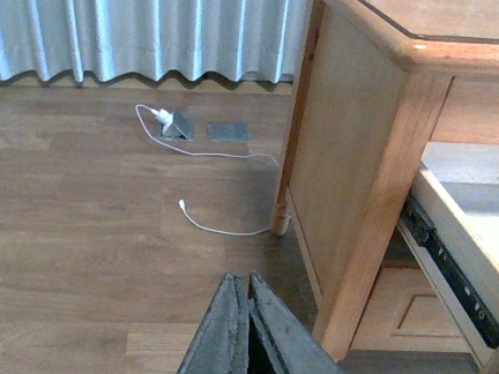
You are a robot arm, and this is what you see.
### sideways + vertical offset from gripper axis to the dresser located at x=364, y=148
Right: 6.8 inches and down: 4.8 inches.

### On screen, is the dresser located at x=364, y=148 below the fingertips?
No.

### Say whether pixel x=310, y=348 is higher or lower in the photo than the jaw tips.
Lower.

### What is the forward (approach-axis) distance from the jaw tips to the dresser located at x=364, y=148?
14.4 inches.

